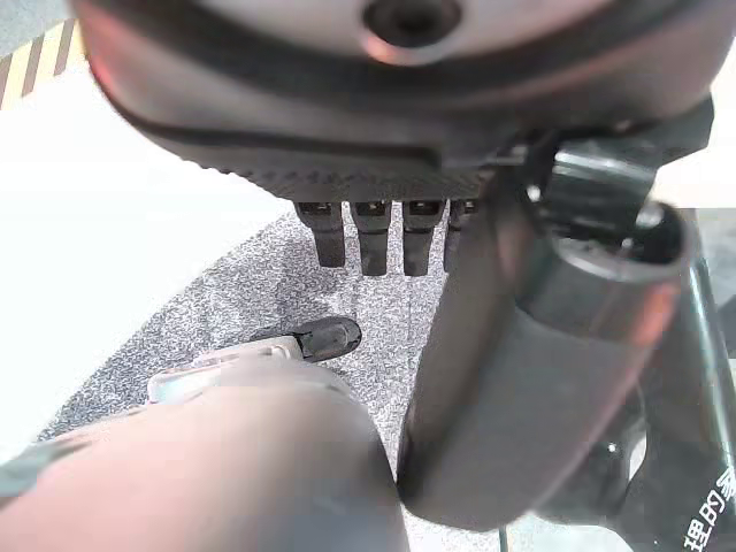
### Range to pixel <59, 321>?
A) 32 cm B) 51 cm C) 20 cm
B) 51 cm

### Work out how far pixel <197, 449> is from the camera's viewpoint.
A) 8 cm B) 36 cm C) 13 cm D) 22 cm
A) 8 cm

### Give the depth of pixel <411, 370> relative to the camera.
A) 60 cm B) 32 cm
A) 60 cm

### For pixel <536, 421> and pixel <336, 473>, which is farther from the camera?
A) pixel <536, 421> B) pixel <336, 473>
B) pixel <336, 473>

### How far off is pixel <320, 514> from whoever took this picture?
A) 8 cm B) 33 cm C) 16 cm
A) 8 cm

